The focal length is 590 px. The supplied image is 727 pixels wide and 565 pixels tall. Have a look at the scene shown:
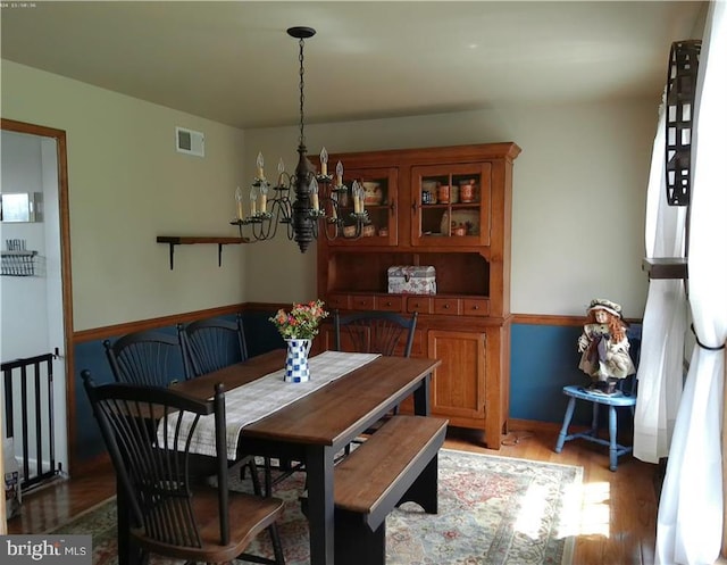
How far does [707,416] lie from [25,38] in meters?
3.29

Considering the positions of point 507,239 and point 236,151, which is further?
point 236,151

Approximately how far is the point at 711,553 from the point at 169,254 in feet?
11.8

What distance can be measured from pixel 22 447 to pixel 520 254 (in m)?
3.53

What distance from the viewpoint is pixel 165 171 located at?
4.23 meters

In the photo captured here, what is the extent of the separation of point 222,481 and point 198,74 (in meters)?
2.39

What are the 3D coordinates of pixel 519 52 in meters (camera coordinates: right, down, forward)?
(0.79, -1.16, 3.00)

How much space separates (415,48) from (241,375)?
181 centimetres

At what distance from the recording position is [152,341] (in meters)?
2.88

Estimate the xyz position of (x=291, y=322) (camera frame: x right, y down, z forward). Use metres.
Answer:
(-0.33, 0.18, 2.71)

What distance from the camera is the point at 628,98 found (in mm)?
3967

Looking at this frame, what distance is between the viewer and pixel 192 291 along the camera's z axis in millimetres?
4531

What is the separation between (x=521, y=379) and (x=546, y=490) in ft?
3.69

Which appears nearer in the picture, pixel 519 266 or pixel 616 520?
pixel 616 520

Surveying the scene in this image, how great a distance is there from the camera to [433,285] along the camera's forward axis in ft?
14.3

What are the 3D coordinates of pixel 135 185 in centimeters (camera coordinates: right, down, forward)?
(-152, -65, 397)

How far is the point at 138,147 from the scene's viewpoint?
3.99m

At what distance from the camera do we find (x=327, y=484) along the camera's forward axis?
205cm

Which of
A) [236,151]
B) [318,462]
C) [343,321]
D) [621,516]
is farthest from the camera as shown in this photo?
[236,151]

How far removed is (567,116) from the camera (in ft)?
13.6

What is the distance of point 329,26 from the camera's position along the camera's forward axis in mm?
2631

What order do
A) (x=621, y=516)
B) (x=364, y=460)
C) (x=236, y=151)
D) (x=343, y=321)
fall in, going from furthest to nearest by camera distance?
(x=236, y=151) → (x=343, y=321) → (x=621, y=516) → (x=364, y=460)

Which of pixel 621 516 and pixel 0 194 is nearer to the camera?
pixel 621 516
